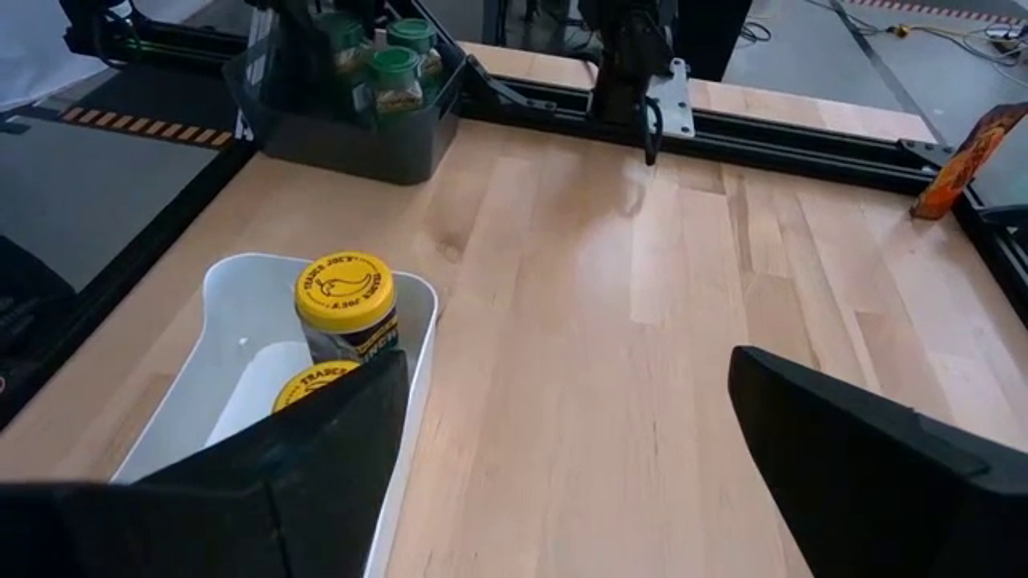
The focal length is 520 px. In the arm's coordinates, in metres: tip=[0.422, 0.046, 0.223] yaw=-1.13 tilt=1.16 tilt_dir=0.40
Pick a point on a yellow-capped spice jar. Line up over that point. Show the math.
Yellow-capped spice jar: at (344, 283)
Spot straight below the gripper: below the picture
Error right in the picture ≈ -0.086 m
Error up in the picture ≈ 0.124 m
Picture right, in the arm's axes = (cos(yaw), sin(yaw)) = (cos(-1.13), sin(-1.13)) = (0.427, -0.904)
Picture up, in the arm's axes = (-sin(yaw), cos(yaw)) = (0.904, 0.427)
Move = error right · picture right + error up · picture up = -0.086 · (0.427, -0.904) + 0.124 · (0.904, 0.427) = (0.075, 0.131) m
Target = tip + move = (0.422, 0.046) + (0.075, 0.131) = (0.497, 0.177) m
Distance to move = √(0.075² + 0.131²) = 0.151 m
Lined up before the move (within 0.02 m)? 0.151 ≥ 0.02, so no
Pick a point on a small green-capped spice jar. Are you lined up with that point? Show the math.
Small green-capped spice jar: at (394, 61)
Spot straight below the gripper: below the picture
Error right in the picture ≈ -0.102 m
Error up in the picture ≈ 0.375 m
Picture right, in the arm's axes = (cos(yaw), sin(yaw)) = (cos(-1.13), sin(-1.13)) = (0.427, -0.904)
Picture up, in the arm's axes = (-sin(yaw), cos(yaw)) = (0.904, 0.427)
Move = error right · picture right + error up · picture up = -0.102 · (0.427, -0.904) + 0.375 · (0.904, 0.427) = (0.295, 0.252) m
Target = tip + move = (0.422, 0.046) + (0.295, 0.252) = (0.717, 0.298) m
Distance to move = √(0.295² + 0.252²) = 0.388 m
Lined up (within 0.02 m)? 0.388 ≥ 0.02, so no
